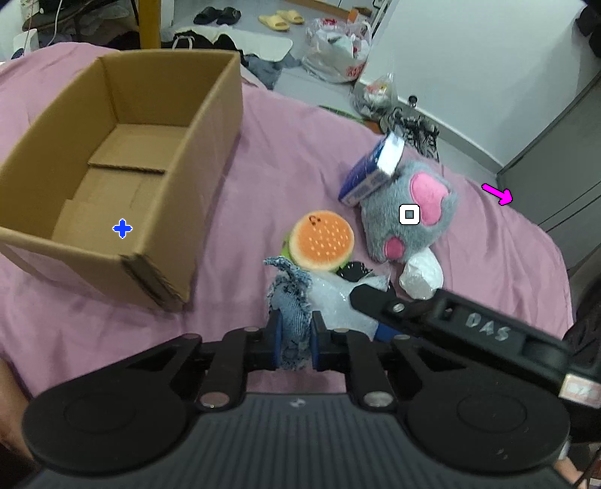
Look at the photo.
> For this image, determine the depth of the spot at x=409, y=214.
around 21.2 cm
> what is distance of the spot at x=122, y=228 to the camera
around 20.2 cm
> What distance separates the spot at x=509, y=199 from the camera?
around 107.5 cm
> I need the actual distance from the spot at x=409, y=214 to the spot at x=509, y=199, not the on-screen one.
around 132.4 cm
